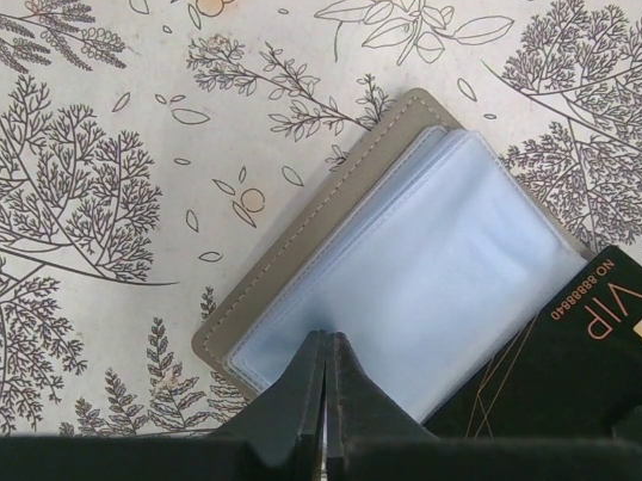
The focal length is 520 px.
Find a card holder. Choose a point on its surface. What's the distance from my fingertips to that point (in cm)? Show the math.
Where the fingertips would meet: at (327, 344), depth ≈ 14.9 cm
Card holder: at (401, 275), depth ≈ 15.2 cm
Ahead = object depth − fingertip depth = 15.2 − 14.9 = 0.3 cm
Right of the fingertips ≈ 2.2 cm
Down from the fingertips ≈ -2.0 cm
Straight-line distance = √(ahead² + right² + down²) = √(0.3² + 2.2² + (-2.0)²) = 3.0 cm
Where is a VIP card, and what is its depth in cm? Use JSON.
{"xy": [604, 346], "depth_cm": 14.9}
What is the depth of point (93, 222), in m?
0.153
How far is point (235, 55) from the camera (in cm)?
15.7
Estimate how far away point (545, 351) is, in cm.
15.1
